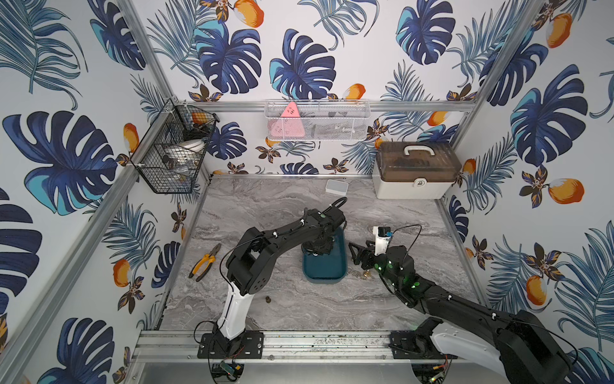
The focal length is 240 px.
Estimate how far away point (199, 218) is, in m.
1.092
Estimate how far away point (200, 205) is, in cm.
118.2
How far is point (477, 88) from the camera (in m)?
0.912
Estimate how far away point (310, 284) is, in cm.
88.8
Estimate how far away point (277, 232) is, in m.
0.577
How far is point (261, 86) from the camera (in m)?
0.903
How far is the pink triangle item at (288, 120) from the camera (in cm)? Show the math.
True span ≈ 12.2 cm
Endpoints: (288, 104), (288, 137)
Apparent span = 137 − 104 = 33 px
Distance = focal length × true span ÷ apparent span = 240 × 12.2 ÷ 33 = 88.7 cm
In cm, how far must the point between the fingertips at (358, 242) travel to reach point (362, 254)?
9.6
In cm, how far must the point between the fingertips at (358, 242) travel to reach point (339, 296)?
20.9
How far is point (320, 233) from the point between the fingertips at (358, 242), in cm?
22.9
